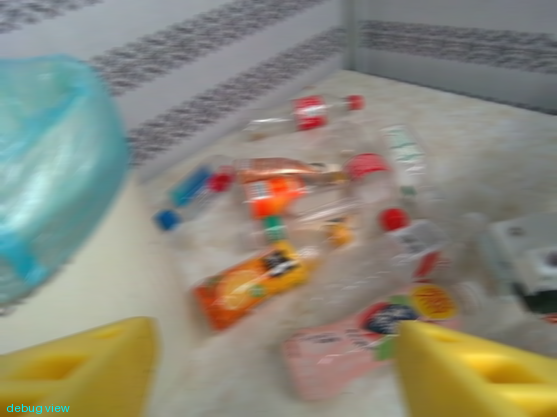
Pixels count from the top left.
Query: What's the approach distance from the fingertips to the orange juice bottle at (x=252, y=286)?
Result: About 0.244 m
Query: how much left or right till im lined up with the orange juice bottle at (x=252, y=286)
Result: Left 0.025 m
